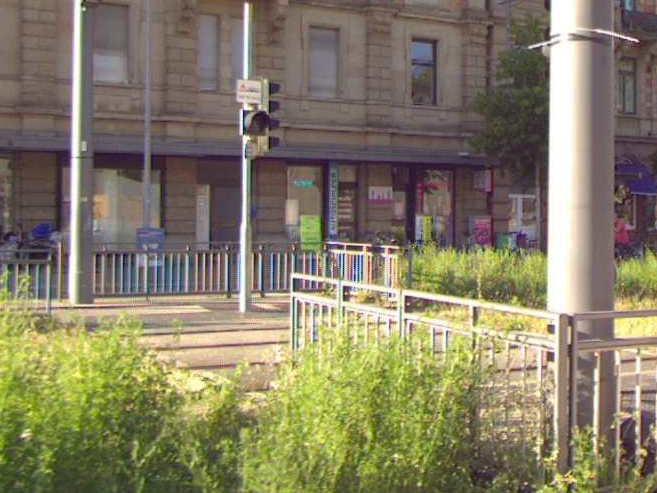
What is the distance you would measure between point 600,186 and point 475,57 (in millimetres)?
31042

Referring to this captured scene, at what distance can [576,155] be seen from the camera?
5.00m

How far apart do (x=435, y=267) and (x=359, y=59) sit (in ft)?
55.7

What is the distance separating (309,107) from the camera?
3251cm

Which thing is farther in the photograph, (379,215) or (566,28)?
(379,215)

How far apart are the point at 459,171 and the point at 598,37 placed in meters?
30.4

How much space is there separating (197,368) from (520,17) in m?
23.6

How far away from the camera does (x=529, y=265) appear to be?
58.1ft

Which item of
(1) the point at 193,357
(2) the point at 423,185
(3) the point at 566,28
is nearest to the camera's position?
(3) the point at 566,28

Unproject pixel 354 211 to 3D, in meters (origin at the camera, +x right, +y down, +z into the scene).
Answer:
(0.94, -1.16, 33.53)

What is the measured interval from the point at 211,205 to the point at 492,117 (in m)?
9.23

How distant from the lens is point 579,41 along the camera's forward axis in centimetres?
499

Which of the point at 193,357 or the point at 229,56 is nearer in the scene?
the point at 193,357

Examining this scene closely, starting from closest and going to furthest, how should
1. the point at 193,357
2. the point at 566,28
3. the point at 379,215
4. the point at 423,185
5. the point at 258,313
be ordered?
the point at 566,28
the point at 193,357
the point at 258,313
the point at 379,215
the point at 423,185

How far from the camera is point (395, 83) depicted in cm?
3401

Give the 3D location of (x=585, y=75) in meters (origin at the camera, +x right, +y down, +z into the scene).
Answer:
(1.32, -0.84, 4.94)

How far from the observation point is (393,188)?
40.2m

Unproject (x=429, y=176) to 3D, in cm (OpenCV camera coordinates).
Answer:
(365, -241, 3501)

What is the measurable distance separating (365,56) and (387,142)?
2.90 meters

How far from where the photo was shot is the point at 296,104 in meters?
32.3

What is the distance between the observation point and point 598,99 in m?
5.00

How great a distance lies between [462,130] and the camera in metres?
34.8

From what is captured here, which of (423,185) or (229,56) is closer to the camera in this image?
(229,56)
